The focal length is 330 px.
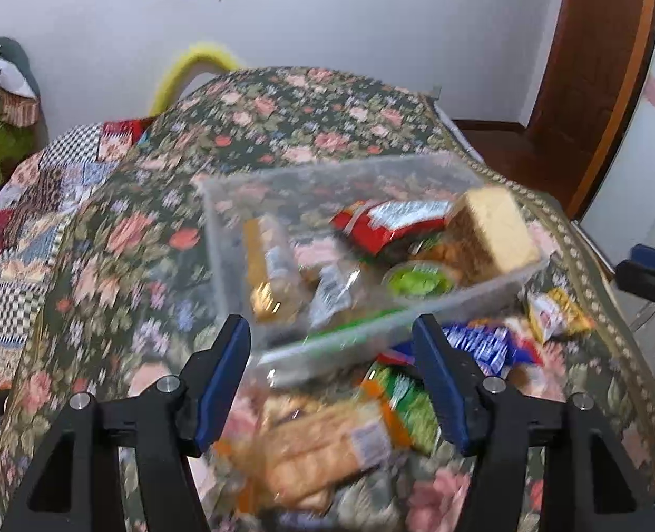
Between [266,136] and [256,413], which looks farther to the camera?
[266,136]

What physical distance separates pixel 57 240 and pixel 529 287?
2.583 ft

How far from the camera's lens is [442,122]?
64.2 centimetres

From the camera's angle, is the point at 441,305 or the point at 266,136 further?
the point at 266,136

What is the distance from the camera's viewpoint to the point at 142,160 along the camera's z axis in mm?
483

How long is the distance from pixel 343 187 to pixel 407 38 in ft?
5.128

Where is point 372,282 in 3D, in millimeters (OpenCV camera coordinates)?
(29, 11, 211)

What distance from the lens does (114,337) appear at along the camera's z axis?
230 mm

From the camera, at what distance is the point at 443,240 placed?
0.867 ft

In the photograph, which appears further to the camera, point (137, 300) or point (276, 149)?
point (276, 149)

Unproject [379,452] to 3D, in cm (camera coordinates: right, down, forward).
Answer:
(2.8, 10.6, 15.9)

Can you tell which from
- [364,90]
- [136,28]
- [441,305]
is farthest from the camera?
[136,28]

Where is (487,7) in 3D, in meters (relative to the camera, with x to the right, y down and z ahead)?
(0.913, -1.439, 1.223)

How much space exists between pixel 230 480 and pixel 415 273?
0.671 feet

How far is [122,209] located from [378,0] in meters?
1.528

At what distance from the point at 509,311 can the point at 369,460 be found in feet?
0.670

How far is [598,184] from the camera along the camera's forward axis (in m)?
0.966

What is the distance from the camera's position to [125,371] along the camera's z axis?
0.672 feet

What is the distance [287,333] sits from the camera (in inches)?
7.66

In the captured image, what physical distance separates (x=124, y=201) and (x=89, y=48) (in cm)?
134.0

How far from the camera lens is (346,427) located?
6.35 inches

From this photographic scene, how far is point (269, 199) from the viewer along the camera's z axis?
270 millimetres

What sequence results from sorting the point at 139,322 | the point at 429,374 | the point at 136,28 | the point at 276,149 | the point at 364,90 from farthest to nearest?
the point at 136,28 → the point at 364,90 → the point at 276,149 → the point at 139,322 → the point at 429,374
